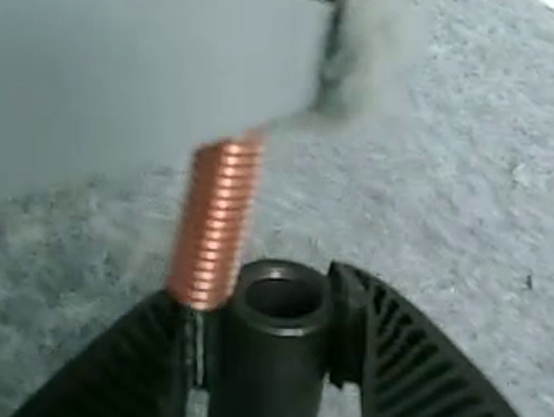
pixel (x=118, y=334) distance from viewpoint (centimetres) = 10.6
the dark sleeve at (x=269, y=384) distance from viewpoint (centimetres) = 11.6
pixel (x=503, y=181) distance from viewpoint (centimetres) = 31.2
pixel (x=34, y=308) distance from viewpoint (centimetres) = 21.5
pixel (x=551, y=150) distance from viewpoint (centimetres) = 33.6
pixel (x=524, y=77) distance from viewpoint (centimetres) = 37.3
